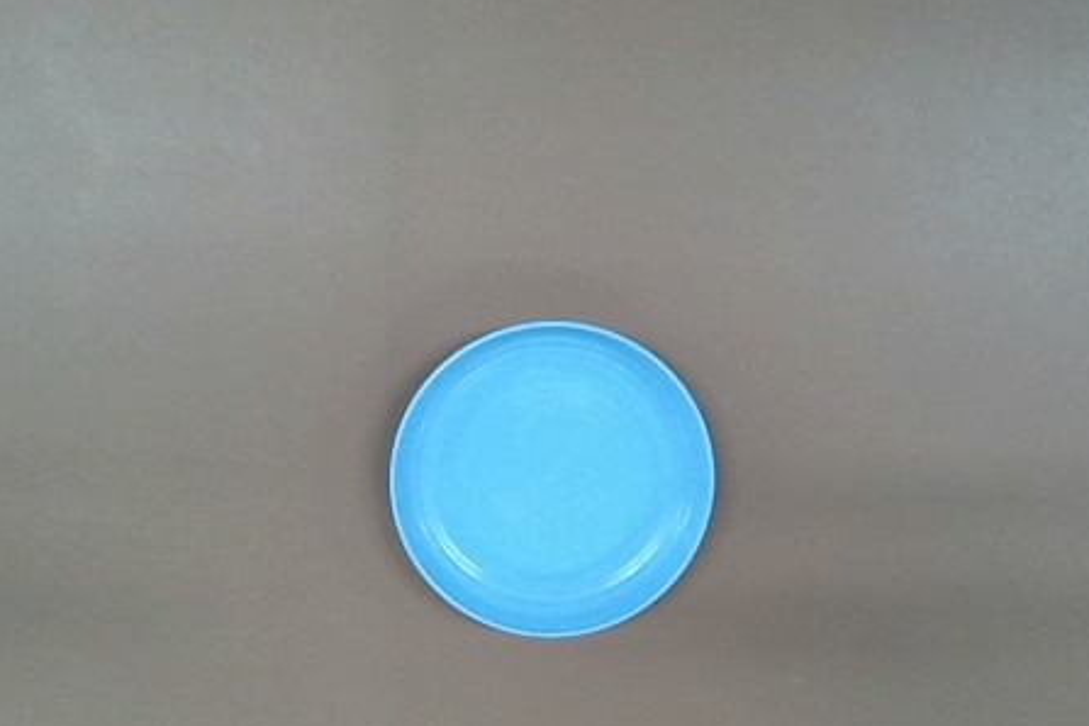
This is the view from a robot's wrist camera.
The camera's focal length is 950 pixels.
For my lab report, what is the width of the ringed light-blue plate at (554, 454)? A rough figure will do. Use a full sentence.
For the ringed light-blue plate at (554, 454), the width is 20 cm.
